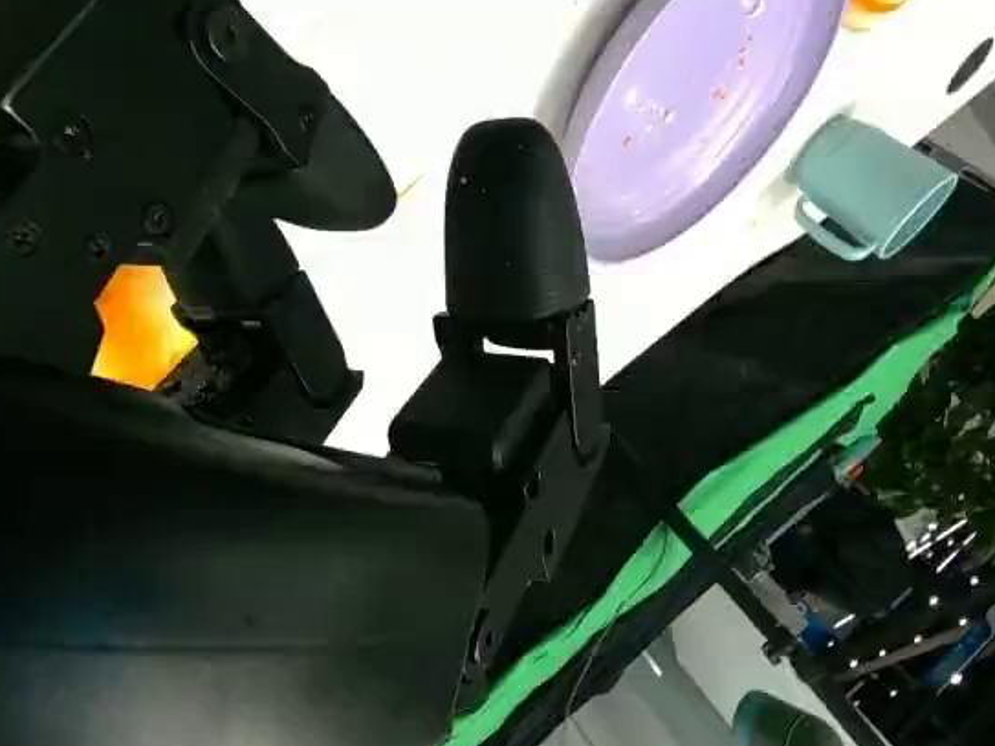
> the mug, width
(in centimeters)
The mug: about 11.8 cm.
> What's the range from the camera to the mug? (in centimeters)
That's 53.3 cm.
